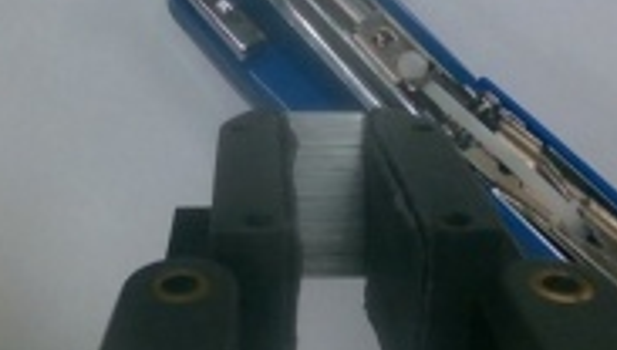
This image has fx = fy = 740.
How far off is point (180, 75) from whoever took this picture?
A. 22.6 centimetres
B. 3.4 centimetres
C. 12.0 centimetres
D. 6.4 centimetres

A.

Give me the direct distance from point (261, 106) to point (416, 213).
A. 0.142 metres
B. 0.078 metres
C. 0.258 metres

A.

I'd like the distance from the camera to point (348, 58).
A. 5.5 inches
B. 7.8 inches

B.

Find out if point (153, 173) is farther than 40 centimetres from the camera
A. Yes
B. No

B.

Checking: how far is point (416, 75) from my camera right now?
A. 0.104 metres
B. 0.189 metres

B.

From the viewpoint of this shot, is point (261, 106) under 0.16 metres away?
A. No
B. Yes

A.

